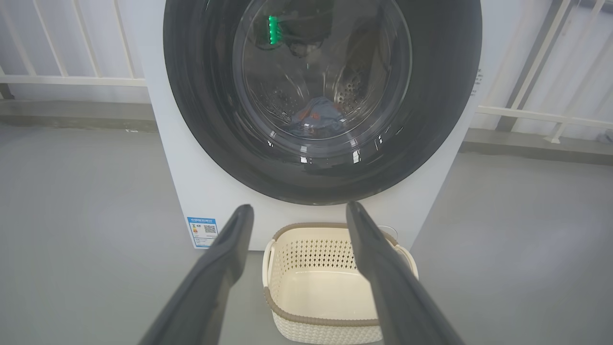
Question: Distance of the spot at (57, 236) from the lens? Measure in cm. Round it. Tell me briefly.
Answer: 64 cm from the camera.

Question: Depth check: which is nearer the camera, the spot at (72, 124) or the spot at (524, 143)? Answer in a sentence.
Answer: The spot at (72, 124) is the nearer one.

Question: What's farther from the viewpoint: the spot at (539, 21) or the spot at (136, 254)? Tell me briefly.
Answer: Looks like the spot at (539, 21).

